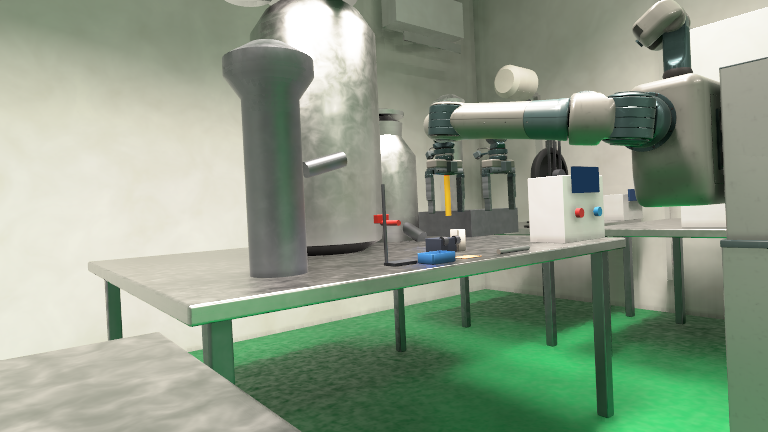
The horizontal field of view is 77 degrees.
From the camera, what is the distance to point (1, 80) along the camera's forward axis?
306.5 centimetres

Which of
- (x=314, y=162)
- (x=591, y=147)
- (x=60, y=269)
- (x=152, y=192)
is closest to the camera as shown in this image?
(x=314, y=162)

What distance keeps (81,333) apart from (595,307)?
129.11 inches

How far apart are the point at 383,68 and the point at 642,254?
310.0 cm

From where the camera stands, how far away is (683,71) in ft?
3.865

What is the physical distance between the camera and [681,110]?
107.0cm

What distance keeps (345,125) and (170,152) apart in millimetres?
2237

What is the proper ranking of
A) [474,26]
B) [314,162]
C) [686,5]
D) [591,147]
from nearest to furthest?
[314,162], [686,5], [591,147], [474,26]

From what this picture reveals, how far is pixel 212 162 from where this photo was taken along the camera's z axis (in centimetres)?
388.1

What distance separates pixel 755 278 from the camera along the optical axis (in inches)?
39.64

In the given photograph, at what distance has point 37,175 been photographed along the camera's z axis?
10.404ft

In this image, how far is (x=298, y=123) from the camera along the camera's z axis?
1.493m

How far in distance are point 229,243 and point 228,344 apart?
2944 millimetres

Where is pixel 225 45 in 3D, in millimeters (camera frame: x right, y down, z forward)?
(-1311, -1410, 3965)

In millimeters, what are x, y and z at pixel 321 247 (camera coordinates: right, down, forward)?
(-262, 132, 2010)

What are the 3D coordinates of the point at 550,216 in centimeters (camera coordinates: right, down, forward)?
(75.1, 0.2, 216.1)

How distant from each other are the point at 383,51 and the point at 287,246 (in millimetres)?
3994

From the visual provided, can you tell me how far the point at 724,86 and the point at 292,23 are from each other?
153.7 cm

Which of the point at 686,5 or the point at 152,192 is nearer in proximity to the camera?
the point at 152,192

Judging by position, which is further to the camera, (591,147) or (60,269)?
(591,147)

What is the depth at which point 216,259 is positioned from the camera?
214.7cm

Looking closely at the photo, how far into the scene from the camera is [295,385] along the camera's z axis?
2900mm
